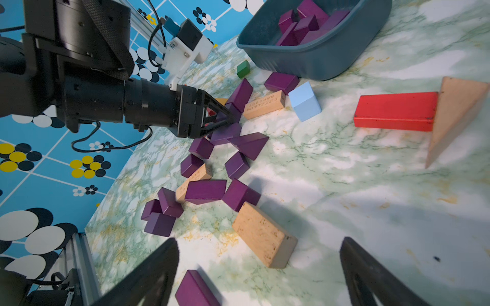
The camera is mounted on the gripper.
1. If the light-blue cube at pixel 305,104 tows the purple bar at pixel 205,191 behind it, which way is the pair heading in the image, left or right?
right
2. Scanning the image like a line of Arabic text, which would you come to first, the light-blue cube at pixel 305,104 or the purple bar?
the light-blue cube
